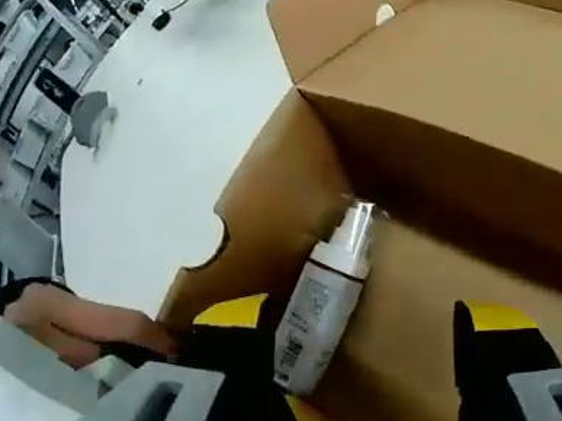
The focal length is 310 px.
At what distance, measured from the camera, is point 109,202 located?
16.18 inches

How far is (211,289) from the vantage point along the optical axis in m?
0.131

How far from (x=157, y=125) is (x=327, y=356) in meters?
0.376

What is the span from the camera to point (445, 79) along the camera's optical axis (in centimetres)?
9.1

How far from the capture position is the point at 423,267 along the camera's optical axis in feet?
0.489

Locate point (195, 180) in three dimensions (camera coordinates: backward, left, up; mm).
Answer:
(-296, 86, 27)

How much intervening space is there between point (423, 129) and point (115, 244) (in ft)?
1.264

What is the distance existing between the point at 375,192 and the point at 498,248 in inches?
2.98

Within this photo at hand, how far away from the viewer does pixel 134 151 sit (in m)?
0.418

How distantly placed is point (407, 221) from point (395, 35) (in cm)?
10.2

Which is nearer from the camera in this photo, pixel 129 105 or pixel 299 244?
pixel 299 244

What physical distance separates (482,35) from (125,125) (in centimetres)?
54.9

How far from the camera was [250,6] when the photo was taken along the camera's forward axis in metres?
0.408

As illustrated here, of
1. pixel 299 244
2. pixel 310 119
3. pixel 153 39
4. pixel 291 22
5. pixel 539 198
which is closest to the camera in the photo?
pixel 539 198

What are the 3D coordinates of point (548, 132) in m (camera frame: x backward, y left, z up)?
(-0.061, -0.075, 0.020)

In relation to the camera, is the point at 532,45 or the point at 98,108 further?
the point at 98,108

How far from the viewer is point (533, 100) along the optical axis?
69 millimetres

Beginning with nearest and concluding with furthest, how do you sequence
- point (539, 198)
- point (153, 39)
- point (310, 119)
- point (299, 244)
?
point (539, 198), point (310, 119), point (299, 244), point (153, 39)

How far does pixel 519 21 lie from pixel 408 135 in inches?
4.27

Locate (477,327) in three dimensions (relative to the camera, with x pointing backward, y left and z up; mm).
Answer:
(-76, -57, -39)

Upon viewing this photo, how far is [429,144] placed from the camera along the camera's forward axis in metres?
0.090

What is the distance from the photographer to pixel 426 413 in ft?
0.398
